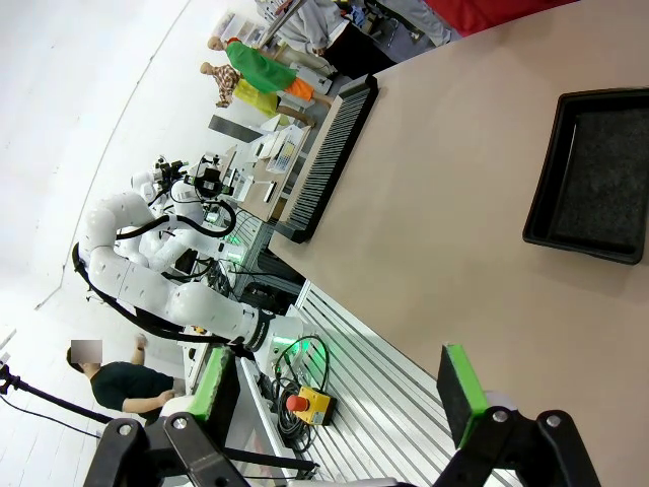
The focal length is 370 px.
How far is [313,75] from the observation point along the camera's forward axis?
4766 mm

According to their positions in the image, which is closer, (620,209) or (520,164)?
(620,209)

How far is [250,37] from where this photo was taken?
4338 millimetres

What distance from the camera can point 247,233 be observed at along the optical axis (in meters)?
2.252

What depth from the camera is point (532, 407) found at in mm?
287

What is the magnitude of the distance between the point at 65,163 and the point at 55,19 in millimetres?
2353

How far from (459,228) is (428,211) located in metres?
0.083

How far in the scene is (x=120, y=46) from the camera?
4.188 m

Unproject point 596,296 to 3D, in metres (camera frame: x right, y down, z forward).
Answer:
(0.251, 0.042, 0.271)

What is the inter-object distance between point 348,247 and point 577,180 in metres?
0.474

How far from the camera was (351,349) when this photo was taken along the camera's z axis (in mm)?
849

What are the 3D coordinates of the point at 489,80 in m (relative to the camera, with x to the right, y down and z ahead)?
(0.270, -0.282, 0.516)

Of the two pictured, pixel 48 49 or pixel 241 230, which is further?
pixel 48 49

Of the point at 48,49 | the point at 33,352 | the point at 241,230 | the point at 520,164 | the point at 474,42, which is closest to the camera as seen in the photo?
the point at 520,164

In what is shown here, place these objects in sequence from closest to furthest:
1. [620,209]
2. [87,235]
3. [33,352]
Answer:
[620,209], [87,235], [33,352]

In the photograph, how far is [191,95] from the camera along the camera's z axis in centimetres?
485.0

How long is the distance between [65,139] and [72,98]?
0.615 metres

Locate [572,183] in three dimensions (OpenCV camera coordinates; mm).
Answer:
(262, -72, 322)

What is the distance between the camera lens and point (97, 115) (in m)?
4.363

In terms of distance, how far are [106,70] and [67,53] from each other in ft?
2.526

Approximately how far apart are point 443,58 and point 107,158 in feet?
17.516

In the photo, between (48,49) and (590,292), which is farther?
(48,49)

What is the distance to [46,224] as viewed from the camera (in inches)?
173.08
